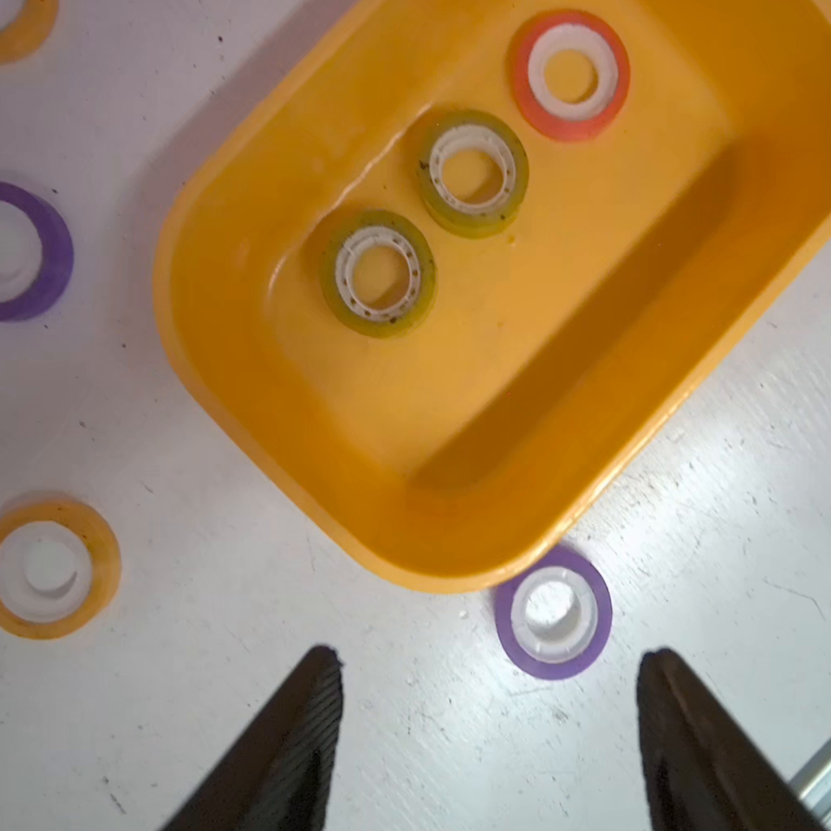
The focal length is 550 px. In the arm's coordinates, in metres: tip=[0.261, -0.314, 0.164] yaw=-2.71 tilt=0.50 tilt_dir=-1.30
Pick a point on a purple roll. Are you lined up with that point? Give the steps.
Purple roll: at (552, 652)
Where the gripper would land: (458, 508)
Offset right in the picture: about 0.043 m
Offset up in the picture: about -0.066 m
Picture right, in the arm's axes = (cos(yaw), sin(yaw)) = (cos(-2.71), sin(-2.71)) = (-0.908, -0.418)
Picture up, in the arm's axes = (-sin(yaw), cos(yaw)) = (0.418, -0.908)
Move = offset right * picture right + offset up * picture up = 0.043 * (-0.908, -0.418) + (-0.066) * (0.418, -0.908) = (-0.067, 0.042) m
Target = tip + move = (0.261, -0.314) + (-0.067, 0.042) = (0.194, -0.272) m
Distance to move = sqrt((-0.067)^2 + 0.042^2) = 0.079 m
Lined up (within 0.02 m)? 0.079 >= 0.02, so no
